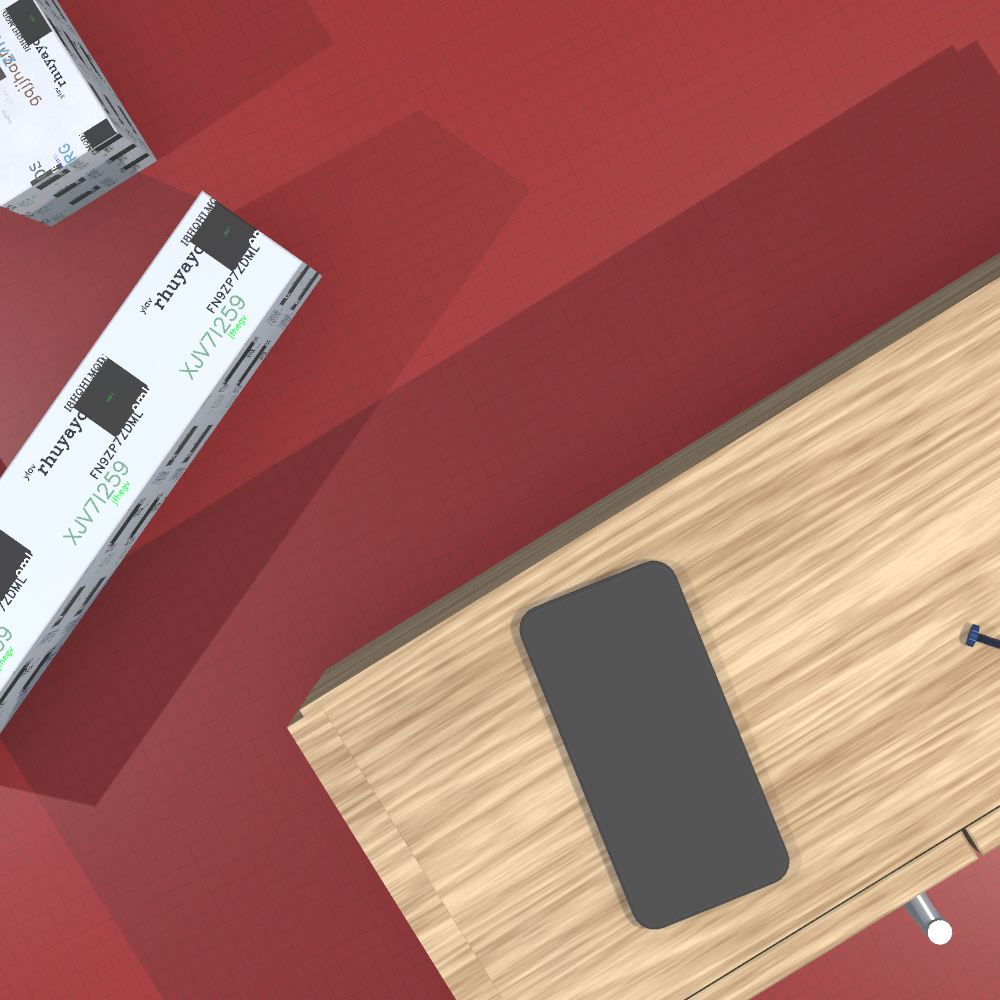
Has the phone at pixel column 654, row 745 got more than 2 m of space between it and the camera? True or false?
False.
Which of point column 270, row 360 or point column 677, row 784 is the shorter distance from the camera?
point column 677, row 784
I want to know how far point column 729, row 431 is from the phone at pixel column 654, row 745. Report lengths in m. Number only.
0.19
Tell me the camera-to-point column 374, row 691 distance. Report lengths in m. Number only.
1.62
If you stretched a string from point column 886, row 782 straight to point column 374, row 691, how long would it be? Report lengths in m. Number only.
0.22
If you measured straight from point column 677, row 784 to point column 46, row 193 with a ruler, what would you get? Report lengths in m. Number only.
0.40
